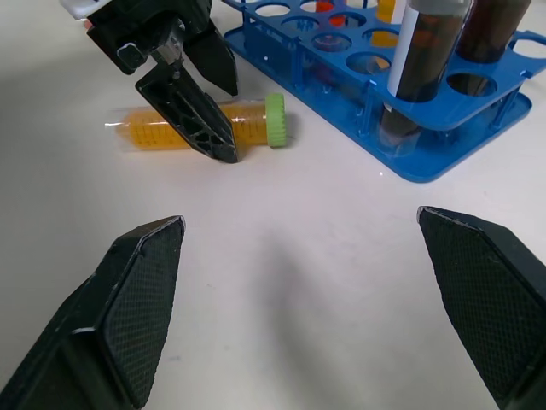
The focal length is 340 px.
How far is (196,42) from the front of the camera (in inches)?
8.78

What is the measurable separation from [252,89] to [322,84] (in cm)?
5.9

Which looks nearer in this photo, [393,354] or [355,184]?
[393,354]

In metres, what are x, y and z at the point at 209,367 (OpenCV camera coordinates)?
(-0.025, 0.070, 0.142)

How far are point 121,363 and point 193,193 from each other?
149mm

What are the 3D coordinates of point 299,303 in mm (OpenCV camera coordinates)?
(14, 47, 159)

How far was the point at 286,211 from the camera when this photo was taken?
19.4 cm

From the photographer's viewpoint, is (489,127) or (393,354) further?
(489,127)

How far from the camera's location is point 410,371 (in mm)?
135

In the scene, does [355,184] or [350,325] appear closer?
[350,325]

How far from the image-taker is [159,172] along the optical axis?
8.51 inches

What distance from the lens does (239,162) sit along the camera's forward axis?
220 millimetres

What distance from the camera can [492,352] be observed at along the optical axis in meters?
0.069

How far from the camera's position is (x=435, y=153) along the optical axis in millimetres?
213

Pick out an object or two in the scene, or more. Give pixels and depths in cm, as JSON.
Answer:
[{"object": "ribbed green screw cap", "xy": [275, 120], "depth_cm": 20.7}]

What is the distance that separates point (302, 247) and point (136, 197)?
0.105 meters

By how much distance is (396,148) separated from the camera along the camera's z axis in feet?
0.694
